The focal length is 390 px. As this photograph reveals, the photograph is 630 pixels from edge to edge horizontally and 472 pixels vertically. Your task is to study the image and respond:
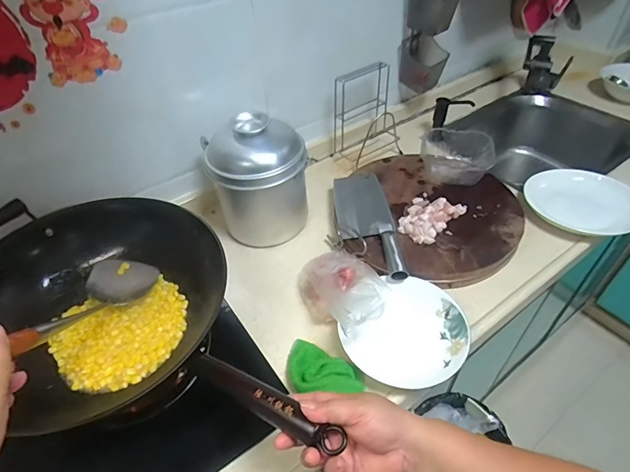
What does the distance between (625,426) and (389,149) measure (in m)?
1.44

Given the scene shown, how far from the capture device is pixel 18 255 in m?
0.60

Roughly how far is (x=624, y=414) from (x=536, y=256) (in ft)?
3.81

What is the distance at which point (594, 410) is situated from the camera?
1536 millimetres

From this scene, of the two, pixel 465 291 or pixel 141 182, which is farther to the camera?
pixel 141 182

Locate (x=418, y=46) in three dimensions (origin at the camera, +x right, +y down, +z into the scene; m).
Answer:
(0.282, -0.516, 1.055)

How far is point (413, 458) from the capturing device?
354 mm

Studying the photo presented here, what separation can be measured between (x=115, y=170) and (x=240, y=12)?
0.41 metres

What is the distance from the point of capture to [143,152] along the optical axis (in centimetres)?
83.3

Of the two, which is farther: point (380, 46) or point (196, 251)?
point (380, 46)

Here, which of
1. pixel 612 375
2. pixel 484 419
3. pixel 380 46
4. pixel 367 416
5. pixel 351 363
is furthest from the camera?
pixel 612 375

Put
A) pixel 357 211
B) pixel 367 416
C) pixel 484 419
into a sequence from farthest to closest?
pixel 357 211 → pixel 484 419 → pixel 367 416

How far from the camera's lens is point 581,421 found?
5.157 feet

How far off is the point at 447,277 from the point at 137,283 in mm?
525

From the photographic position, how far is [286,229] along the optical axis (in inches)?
31.57

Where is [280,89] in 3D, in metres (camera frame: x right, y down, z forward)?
(-0.081, -0.345, 0.908)

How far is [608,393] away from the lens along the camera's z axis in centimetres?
151.1

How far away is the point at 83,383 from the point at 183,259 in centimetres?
21.5

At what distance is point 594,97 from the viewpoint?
1.27m

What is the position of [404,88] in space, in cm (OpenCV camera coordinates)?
(25.7, -42.2, 110.7)

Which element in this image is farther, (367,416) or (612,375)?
(612,375)

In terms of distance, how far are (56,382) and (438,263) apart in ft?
2.04

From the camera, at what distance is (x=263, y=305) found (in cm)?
70.7
